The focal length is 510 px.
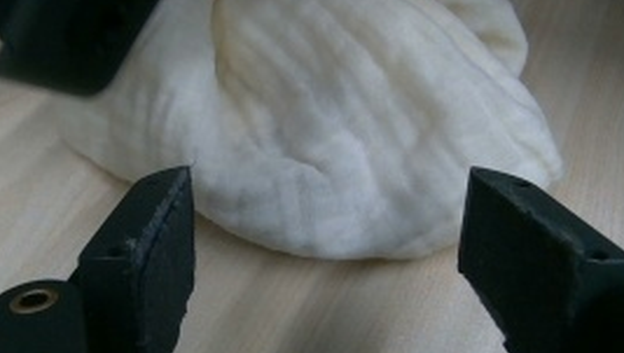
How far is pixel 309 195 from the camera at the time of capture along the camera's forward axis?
0.132 metres

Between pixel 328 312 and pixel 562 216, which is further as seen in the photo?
pixel 328 312

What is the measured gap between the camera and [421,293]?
5.43 inches

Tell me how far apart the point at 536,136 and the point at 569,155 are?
1.88 inches

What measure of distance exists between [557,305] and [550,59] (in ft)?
0.463

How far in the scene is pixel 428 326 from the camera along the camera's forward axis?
133 millimetres

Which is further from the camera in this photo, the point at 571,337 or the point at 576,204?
the point at 576,204

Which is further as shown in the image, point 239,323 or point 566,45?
point 566,45

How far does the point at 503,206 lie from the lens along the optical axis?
8.6 centimetres

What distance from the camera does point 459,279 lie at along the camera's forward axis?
141 millimetres

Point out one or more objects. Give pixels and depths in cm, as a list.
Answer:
- cloth (351, 104): 13.9 cm

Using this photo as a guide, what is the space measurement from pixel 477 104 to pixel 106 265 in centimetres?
9.1

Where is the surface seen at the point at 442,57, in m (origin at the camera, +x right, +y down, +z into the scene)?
(0.033, -0.030, 0.128)

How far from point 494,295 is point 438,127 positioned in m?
0.045

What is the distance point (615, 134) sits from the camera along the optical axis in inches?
6.87

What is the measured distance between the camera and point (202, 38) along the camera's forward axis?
0.144 metres

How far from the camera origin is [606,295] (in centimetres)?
6.9

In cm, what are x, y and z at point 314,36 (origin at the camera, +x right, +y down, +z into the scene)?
(0.1, -3.9, 14.3)
